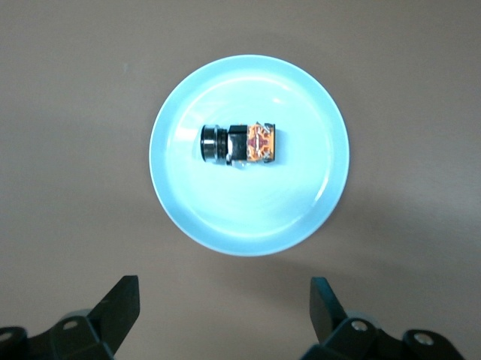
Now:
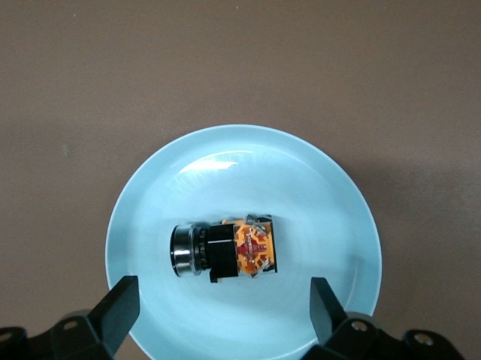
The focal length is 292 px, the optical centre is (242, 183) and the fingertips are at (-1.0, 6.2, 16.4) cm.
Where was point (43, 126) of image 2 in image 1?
[110, 49]
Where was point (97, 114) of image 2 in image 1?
[151, 43]
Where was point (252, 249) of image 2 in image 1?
[258, 143]
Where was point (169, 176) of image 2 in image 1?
[200, 92]
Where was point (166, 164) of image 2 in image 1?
[199, 83]
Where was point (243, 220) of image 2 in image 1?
[253, 124]
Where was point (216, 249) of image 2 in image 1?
[233, 140]
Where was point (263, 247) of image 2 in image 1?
[266, 142]
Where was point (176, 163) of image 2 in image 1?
[207, 82]
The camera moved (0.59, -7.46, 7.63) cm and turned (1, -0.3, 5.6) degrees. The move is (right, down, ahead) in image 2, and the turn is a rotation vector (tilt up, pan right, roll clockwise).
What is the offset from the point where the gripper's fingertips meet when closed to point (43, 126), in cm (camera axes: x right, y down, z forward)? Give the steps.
In image 1: (110, 49)
Lens distortion: small
With the camera's turn undone = (110, 49) rotated by (-1, 0.3, -5.6) degrees = (101, 69)
Shift in x = 101 - 43 = 58 px
Pixels from centre = 101 - 242 = -141 px
Depth = (focal length * move right - pixels from centre * move ahead) / shift = (292 * 0.59 - (-141) * 7.63) / 58 = (172.28 - (-1075.83)) / 58 = 1248.11 / 58 = 21.5 cm
Right of the camera ~ -14.8 cm
Down from the camera ~ -4.3 cm
Offset = (right, down, depth) - fingertips = (-14.8, -4.3, 21.5) - (-1.0, 6.2, 16.4) = (-13.8, -10.5, 5.1) cm
If I closed now, would that point be between the fingertips? no
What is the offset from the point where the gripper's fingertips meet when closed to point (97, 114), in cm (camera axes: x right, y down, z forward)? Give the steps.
In image 1: (151, 43)
Lens distortion: small
With the camera's turn undone = (151, 43) rotated by (-1, 0.3, -5.6) degrees = (141, 59)
Shift in y = 59 - 114 = -55 px
Pixels from centre = 59 - 183 = -124 px
Depth = (focal length * move down - pixels from centre * move ahead) / shift = (292 * (-7.46) - (-124) * 7.63) / (-55) = (-2178.32 - (-946.12)) / (-55) = -1232.2 / (-55) = 22.4 cm
Right of the camera ~ -11.3 cm
Down from the camera ~ -5.3 cm
Offset = (right, down, depth) - fingertips = (-11.3, -5.3, 22.4) - (-1.0, 6.2, 16.4) = (-10.3, -11.5, 6.0) cm
If I closed now, would that point be between the fingertips? no
